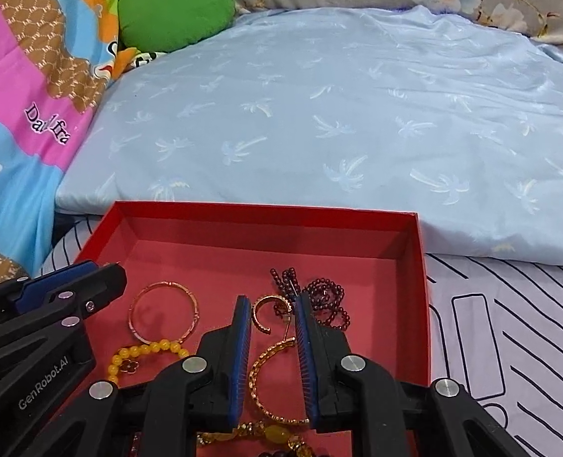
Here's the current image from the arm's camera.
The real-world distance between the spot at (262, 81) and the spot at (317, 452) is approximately 16.5 inches.
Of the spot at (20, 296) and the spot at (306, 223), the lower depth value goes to the spot at (20, 296).
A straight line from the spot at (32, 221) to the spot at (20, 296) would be 9.5 inches long.
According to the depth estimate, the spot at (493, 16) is 22.4 inches from the camera.
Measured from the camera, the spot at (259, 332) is 7.7 inches away.
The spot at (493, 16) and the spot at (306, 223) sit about 36.5 inches from each other.
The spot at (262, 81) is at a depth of 15.6 inches.
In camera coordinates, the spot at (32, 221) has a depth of 10.8 inches.
